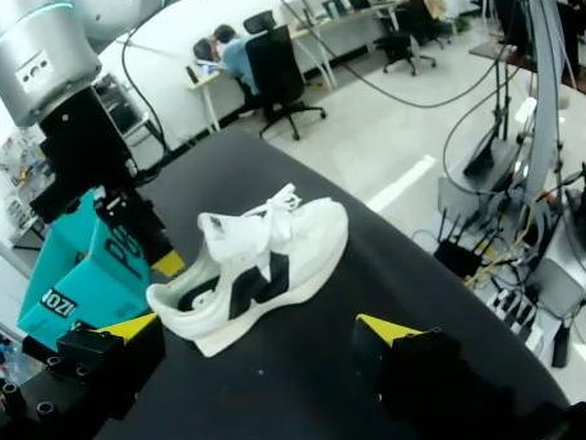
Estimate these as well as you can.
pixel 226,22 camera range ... 246.5 cm
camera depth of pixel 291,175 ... 55.5 cm
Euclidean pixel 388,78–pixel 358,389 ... 310.4 cm
